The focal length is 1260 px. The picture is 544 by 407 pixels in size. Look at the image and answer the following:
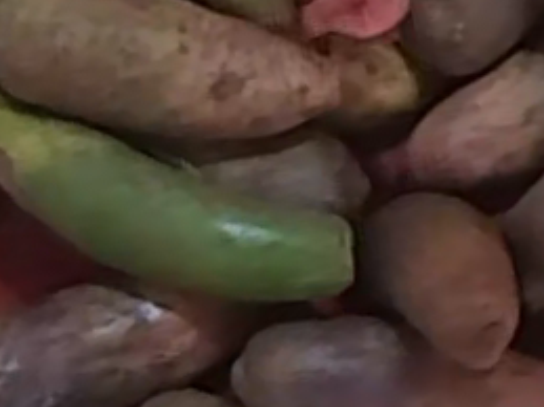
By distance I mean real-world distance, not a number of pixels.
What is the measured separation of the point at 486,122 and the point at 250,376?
178 mm

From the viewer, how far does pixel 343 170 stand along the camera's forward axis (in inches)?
25.00

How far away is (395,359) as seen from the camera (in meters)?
0.59

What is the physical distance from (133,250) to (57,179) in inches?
1.95

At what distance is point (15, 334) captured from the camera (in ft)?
1.97

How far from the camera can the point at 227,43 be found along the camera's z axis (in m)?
0.60

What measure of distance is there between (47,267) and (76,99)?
0.351 feet

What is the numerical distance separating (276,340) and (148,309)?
0.06 m

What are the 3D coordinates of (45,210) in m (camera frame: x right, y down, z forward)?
(-0.109, 0.004, 0.600)

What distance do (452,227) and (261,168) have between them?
0.332ft

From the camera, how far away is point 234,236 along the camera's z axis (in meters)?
0.57

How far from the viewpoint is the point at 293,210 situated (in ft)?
1.95

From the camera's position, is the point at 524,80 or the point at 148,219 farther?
the point at 524,80

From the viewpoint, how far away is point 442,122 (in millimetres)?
641

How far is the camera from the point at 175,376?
611 mm

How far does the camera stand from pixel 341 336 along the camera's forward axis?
597mm

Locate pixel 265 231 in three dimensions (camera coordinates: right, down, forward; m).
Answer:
(-0.003, 0.013, 0.579)

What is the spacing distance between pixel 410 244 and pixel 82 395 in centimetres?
17.2

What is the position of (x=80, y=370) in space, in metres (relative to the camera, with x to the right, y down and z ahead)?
(-0.091, 0.079, 0.594)
